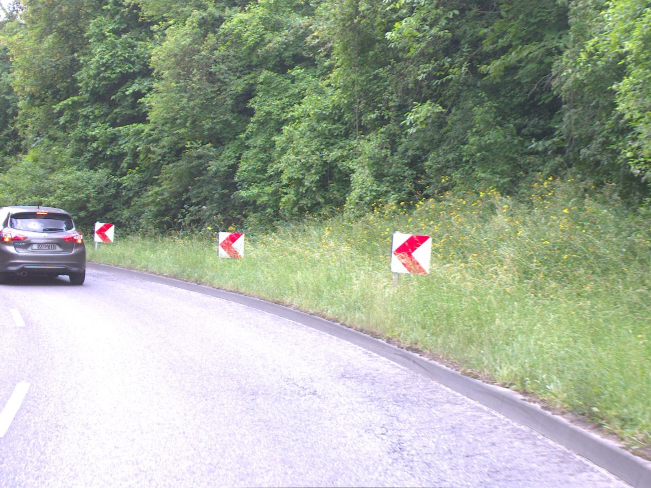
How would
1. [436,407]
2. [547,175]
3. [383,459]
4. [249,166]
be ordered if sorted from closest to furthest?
[383,459] → [436,407] → [547,175] → [249,166]

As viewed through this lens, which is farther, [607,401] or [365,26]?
[365,26]

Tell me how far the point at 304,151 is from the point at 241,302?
7307 mm

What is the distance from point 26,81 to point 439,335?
3405 centimetres

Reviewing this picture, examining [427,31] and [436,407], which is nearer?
[436,407]

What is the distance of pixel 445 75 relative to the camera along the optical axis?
25.1 m

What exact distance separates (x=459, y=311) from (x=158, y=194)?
25.1 meters

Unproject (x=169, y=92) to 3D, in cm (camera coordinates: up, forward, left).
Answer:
(430, 3983, 444)

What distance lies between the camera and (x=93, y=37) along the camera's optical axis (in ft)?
146

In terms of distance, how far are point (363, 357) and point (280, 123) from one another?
17.5 meters

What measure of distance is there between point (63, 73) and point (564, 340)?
34699mm

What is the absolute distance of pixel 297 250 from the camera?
24.8 m

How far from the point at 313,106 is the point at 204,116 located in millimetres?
5557

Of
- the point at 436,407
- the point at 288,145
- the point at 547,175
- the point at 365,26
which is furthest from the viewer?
the point at 288,145

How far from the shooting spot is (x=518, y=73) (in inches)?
948

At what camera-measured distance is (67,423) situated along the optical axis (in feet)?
33.6

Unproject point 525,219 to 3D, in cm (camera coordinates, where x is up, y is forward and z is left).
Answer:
(32, 1817, -261)

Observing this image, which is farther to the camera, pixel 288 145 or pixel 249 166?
pixel 249 166

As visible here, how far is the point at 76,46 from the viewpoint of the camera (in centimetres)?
4424

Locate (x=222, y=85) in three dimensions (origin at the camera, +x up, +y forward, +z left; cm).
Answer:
(383, 3389, 251)

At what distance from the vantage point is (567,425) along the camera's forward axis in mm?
9283

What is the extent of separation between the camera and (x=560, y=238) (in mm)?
18896

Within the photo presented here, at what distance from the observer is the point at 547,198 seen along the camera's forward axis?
2220 cm
